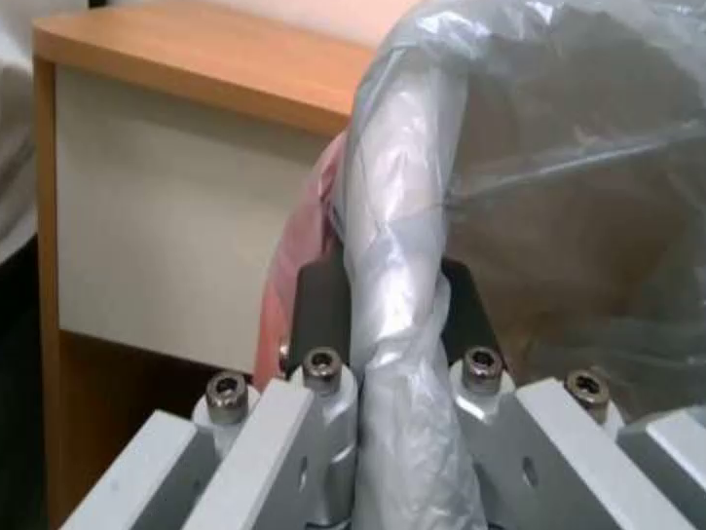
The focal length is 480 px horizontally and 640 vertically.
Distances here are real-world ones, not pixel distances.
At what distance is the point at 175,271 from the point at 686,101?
0.281 m

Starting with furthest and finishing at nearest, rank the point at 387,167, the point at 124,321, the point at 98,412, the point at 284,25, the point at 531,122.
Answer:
the point at 284,25 → the point at 98,412 → the point at 124,321 → the point at 531,122 → the point at 387,167

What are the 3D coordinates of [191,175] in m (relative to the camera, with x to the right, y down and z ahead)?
(-0.102, -0.042, 0.293)

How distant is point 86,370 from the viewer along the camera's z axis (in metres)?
0.383

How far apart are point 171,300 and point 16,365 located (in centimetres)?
29.6

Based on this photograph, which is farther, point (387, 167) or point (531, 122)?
point (531, 122)

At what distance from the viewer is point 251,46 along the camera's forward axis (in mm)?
375

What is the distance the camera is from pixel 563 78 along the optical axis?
0.452 ft

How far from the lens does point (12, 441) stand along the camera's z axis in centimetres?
50.9

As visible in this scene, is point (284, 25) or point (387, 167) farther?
point (284, 25)

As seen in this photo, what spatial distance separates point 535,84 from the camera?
137 mm

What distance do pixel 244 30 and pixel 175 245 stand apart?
0.206 m

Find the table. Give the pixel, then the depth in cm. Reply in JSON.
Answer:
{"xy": [183, 58], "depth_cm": 27.5}

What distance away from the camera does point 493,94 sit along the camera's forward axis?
13.6 centimetres

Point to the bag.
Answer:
[394, 321]

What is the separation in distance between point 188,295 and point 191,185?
0.199 feet

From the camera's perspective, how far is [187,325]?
330 mm

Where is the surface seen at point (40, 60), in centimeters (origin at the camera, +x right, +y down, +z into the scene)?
(-18.5, -9.0, 26.7)

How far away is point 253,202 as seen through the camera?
0.298m
